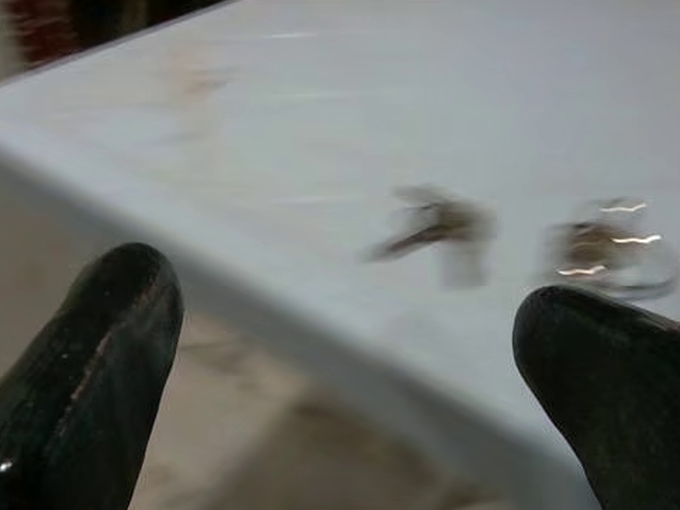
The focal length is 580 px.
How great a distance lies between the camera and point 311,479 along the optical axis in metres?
0.896

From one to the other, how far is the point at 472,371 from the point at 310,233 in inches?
3.75

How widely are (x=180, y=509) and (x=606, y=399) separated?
35.80 inches

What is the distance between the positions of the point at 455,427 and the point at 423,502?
757mm

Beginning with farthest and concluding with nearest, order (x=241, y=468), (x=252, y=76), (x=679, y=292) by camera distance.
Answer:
1. (x=241, y=468)
2. (x=252, y=76)
3. (x=679, y=292)

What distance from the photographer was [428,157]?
11.76 inches

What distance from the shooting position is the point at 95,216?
0.919ft

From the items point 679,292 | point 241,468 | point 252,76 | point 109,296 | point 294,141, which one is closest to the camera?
point 109,296

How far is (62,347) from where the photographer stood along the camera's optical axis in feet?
0.215

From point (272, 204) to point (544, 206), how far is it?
0.410 ft

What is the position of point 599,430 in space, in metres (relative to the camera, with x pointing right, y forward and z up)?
(0.037, 0.081, -0.025)

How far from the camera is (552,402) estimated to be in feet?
0.310

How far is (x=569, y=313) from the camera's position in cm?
9.0

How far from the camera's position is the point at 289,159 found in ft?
0.982

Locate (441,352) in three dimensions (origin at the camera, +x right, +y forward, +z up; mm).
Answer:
(35, 198, -34)

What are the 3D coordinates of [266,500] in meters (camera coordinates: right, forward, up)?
(-0.115, 0.871, -0.382)

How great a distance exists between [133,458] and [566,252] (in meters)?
0.202

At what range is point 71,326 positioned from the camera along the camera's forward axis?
70 mm

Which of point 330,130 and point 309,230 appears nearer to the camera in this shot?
point 309,230

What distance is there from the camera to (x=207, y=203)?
0.269 m

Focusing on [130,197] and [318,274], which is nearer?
[318,274]

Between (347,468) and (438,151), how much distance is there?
72.8cm

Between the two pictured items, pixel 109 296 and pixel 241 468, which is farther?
pixel 241 468
